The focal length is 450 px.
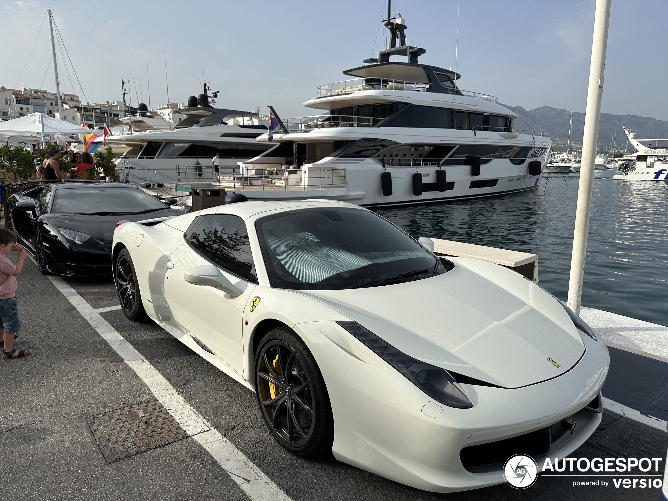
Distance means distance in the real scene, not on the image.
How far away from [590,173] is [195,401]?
3475mm

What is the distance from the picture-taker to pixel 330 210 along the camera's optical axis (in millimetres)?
3408

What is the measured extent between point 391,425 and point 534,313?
1.26 metres

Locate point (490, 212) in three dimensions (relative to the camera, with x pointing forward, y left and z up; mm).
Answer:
(20938, -7249, 1777)

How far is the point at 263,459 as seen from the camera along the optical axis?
2414 mm

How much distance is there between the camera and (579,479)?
223 centimetres

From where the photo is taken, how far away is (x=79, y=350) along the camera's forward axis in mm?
3854

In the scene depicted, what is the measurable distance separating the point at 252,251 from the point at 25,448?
5.43 feet

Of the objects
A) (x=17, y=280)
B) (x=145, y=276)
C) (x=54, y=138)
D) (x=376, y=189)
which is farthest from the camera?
(x=54, y=138)

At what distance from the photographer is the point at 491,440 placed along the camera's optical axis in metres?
1.83

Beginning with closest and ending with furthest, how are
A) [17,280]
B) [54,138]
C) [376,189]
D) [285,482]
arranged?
[285,482] < [17,280] < [376,189] < [54,138]

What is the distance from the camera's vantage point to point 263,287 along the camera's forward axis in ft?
8.86

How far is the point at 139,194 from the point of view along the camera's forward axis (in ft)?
23.3

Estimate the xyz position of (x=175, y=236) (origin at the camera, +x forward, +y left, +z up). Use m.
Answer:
(3.87, 1.36, 0.12)

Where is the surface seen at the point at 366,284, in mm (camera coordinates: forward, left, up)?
(2744, -197, -206)

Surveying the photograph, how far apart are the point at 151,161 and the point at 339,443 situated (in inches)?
1122

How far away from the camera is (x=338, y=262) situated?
9.68 ft

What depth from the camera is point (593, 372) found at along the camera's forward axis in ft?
7.36

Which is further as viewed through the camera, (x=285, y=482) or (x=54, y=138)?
(x=54, y=138)

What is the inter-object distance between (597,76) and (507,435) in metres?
3.09

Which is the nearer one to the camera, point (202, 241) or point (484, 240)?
point (202, 241)

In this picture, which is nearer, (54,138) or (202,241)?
(202,241)

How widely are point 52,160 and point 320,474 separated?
372 inches
